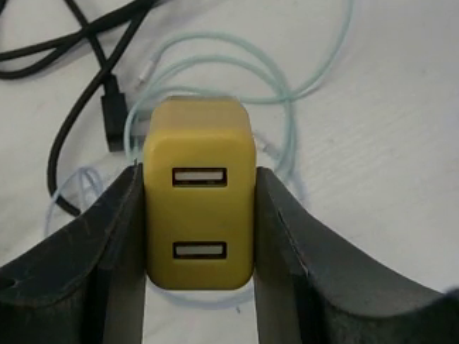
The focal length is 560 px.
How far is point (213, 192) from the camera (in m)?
0.124
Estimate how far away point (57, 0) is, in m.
0.433
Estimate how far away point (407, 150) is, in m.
0.347
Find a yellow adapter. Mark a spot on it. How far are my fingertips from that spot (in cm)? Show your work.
Where the fingertips would meet: pixel (201, 182), depth ≈ 14.9 cm
Yellow adapter: pixel (199, 145), depth ≈ 12.4 cm
Forward = object depth − fingertip depth = 12.4 − 14.9 = -2.5 cm
Right of the fingertips ≈ 0.0 cm
Down from the fingertips ≈ -1.1 cm
Total distance = √(forward² + right² + down²) = √((-2.5)² + 0.0² + (-1.1)²) = 2.7 cm
